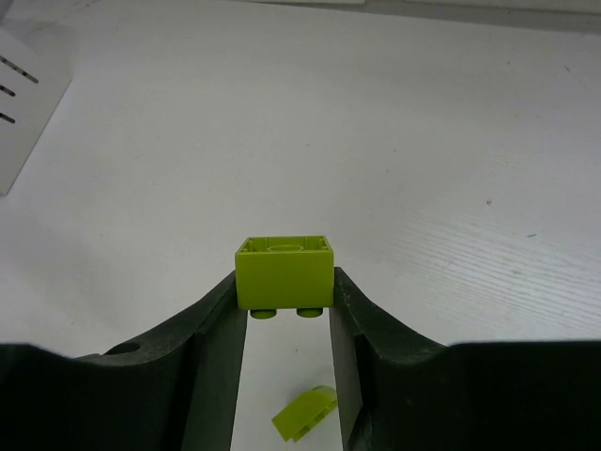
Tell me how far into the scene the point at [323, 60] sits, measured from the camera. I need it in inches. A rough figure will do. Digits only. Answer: 16
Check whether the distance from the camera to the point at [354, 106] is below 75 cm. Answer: yes
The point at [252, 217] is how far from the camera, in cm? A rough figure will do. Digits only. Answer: 37
